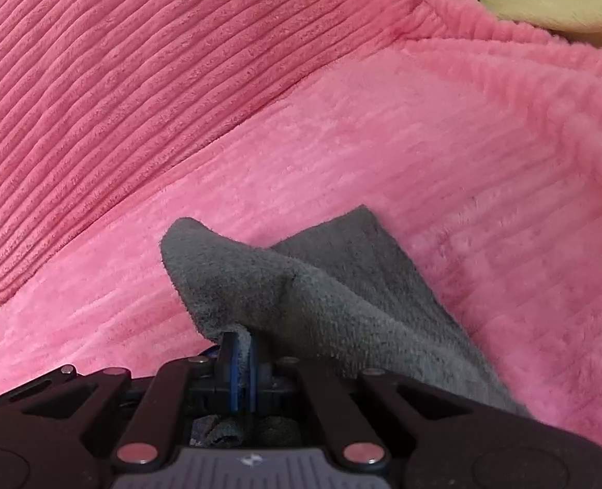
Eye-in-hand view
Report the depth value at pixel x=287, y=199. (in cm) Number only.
27.0
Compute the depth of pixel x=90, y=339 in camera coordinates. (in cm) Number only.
26.1
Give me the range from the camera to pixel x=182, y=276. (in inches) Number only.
6.2
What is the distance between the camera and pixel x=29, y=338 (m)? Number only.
0.315
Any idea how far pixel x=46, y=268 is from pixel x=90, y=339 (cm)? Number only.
22.9
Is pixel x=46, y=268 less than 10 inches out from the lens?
no
